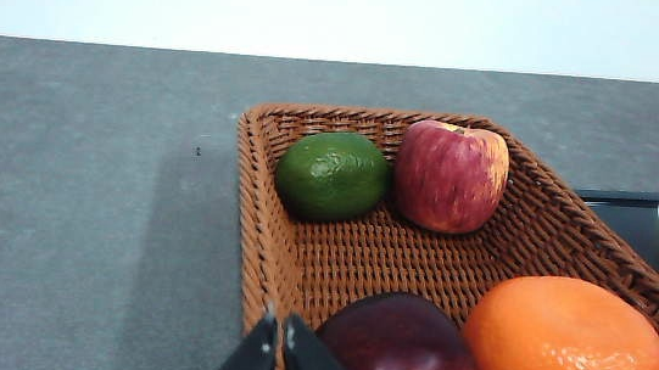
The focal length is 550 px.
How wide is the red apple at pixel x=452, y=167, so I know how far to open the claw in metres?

0.067 m.

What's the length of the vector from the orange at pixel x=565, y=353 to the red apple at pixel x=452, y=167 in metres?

0.147 m.

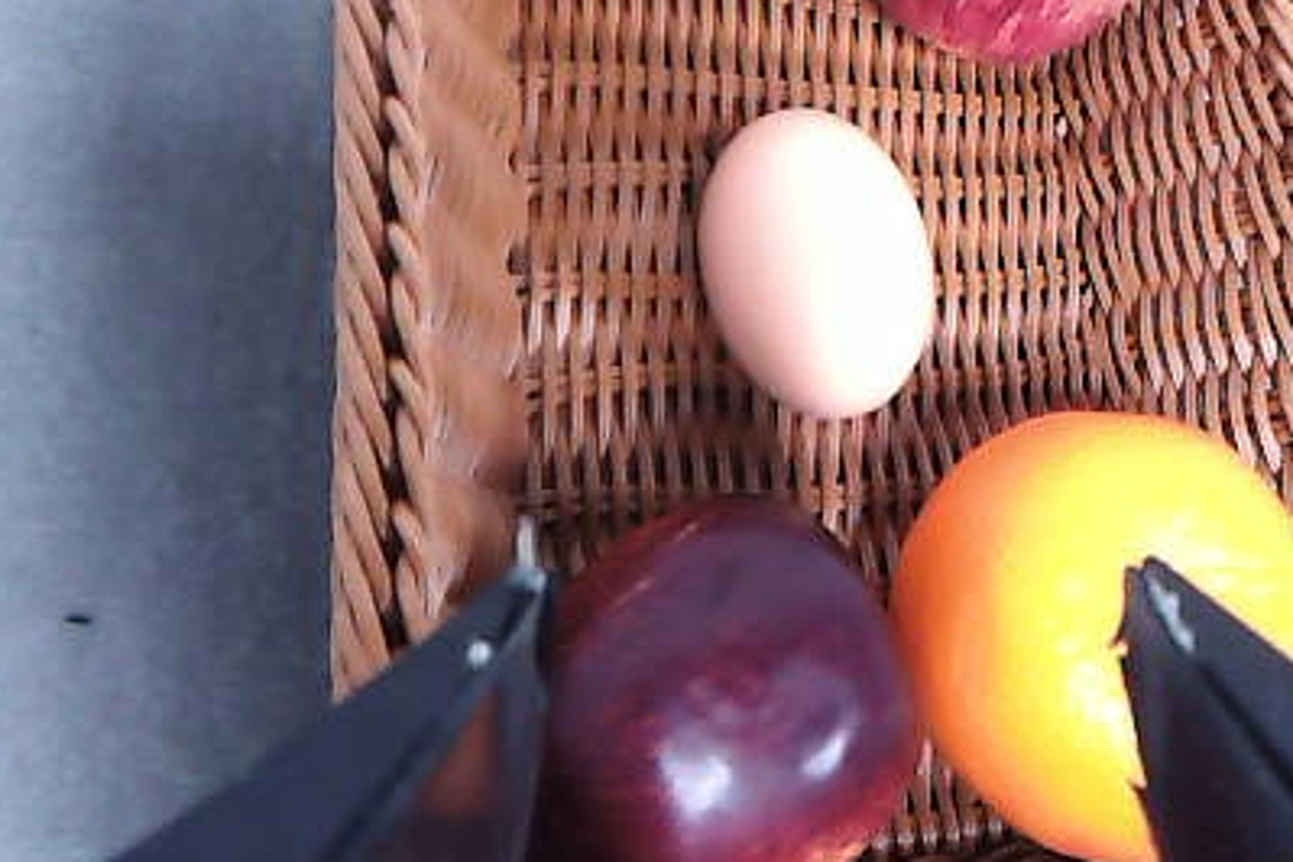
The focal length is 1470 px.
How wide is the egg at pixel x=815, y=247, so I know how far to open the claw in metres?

0.044 m.

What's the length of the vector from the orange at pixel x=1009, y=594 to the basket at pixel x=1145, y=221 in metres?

0.112 m.

